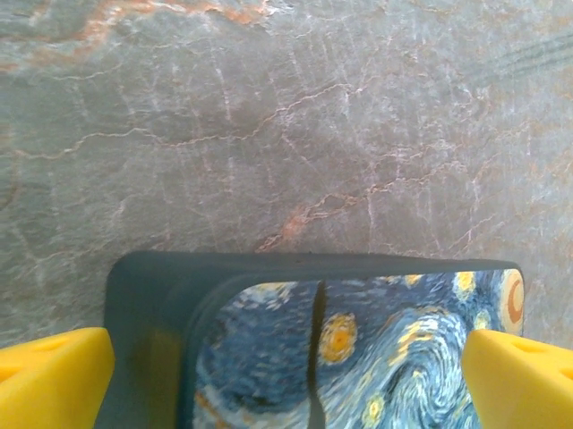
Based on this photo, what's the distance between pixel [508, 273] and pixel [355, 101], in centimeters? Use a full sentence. The vector from pixel [508, 273] to pixel [355, 101] has a length of 12.0 centimeters.
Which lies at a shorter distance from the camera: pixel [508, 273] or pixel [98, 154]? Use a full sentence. Of pixel [508, 273] and pixel [98, 154], the one in front from the camera's view is pixel [98, 154].
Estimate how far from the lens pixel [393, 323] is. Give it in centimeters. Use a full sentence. The camera sees pixel [393, 323] at a depth of 10.1 centimeters.
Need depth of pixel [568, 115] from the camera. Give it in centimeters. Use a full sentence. Seen from the camera, pixel [568, 115] lies at a depth of 48.7 centimeters.
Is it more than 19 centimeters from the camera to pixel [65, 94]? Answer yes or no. no
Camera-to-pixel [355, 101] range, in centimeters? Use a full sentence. Judging by eye, pixel [355, 101] is 20.5 centimeters from the camera.
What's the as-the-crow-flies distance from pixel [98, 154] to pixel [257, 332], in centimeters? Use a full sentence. Pixel [98, 154] and pixel [257, 332] are 8.9 centimeters apart.
